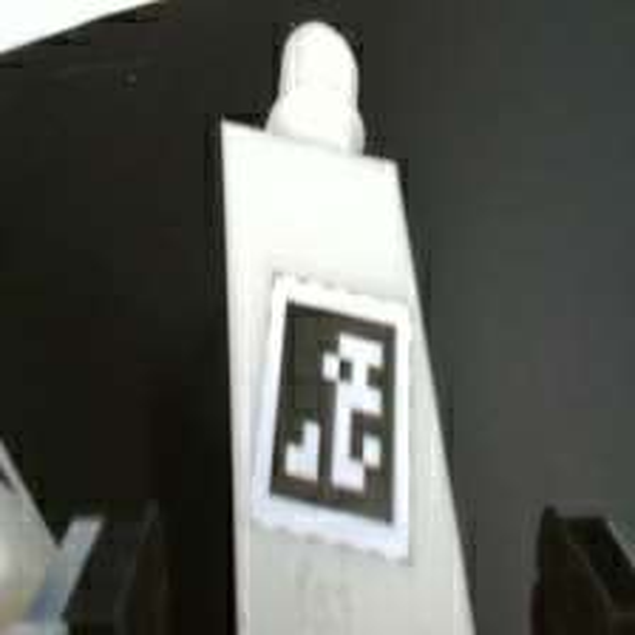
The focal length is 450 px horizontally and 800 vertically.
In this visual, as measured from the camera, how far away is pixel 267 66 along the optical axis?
0.14 m

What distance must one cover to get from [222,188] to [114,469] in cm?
5.0

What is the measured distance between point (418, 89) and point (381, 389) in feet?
0.28

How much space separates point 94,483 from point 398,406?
71mm

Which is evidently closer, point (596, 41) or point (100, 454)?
point (100, 454)

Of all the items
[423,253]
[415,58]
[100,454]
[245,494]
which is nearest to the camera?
[245,494]

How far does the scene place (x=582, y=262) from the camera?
12.7 centimetres

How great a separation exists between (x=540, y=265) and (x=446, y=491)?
0.243ft

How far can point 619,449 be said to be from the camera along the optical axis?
112 millimetres

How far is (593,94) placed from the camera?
146mm

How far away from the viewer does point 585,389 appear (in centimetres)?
11.6

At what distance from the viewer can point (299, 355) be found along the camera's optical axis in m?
0.07

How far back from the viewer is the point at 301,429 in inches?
2.78

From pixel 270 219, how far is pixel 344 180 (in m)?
0.01

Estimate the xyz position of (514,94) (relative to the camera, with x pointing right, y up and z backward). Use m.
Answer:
(0.062, 0.039, -0.144)

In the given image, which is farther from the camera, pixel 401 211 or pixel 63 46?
pixel 63 46

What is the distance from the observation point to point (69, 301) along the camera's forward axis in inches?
4.45

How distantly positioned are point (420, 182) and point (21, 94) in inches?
4.62

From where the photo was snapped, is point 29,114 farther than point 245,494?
Yes

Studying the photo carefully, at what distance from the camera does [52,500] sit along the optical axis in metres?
0.10

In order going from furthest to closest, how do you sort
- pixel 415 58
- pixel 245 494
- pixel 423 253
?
pixel 415 58 → pixel 423 253 → pixel 245 494

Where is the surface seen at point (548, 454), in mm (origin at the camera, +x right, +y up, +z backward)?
(56, -20, -110)

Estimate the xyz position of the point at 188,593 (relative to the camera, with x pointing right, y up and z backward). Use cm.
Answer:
(-2.9, -3.4, -9.6)
